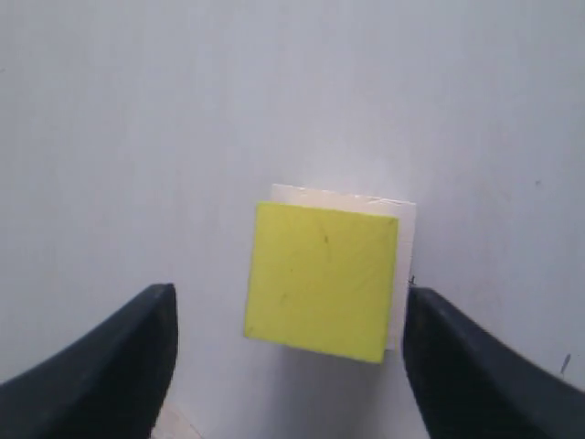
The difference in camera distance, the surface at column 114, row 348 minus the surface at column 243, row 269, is -254 mm.
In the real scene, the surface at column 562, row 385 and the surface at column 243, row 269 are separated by 275 mm, point to point.
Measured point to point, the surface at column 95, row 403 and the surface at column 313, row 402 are 277 mm apart.
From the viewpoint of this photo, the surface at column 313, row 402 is 322 mm away.
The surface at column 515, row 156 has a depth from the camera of 300 mm.
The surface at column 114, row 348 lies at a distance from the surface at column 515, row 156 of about 288 mm.
